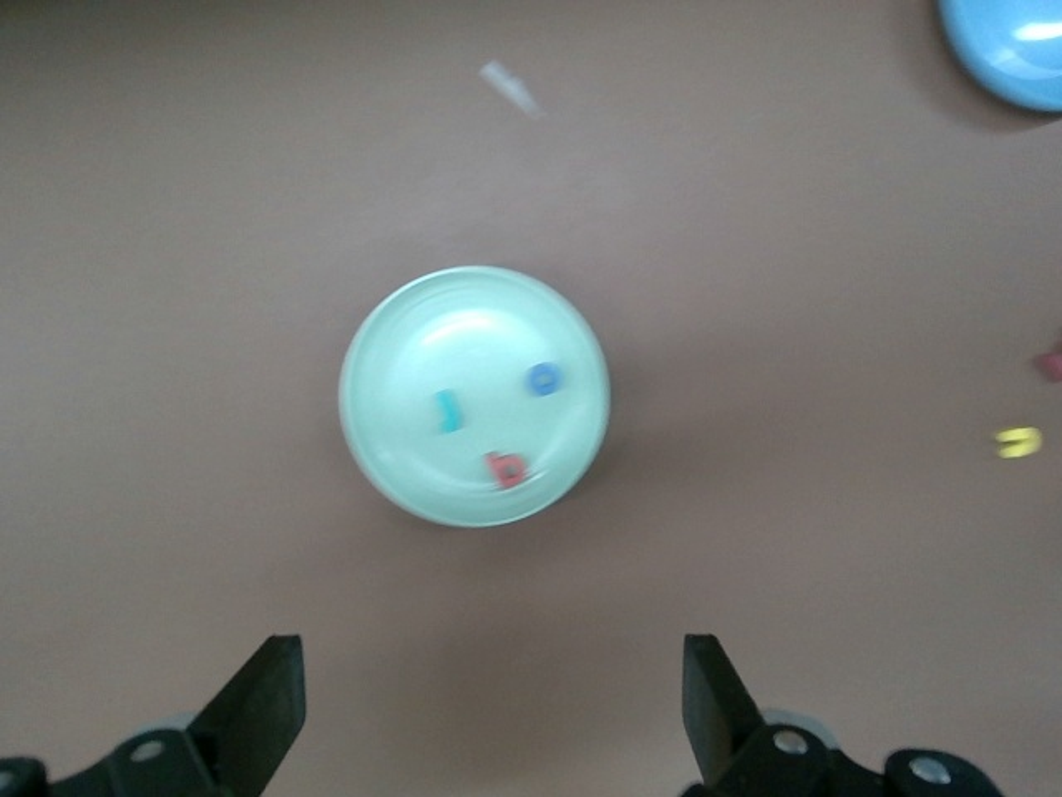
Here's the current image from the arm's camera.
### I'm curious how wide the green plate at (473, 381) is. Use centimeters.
20.0cm.

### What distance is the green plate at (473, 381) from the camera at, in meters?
0.499m.

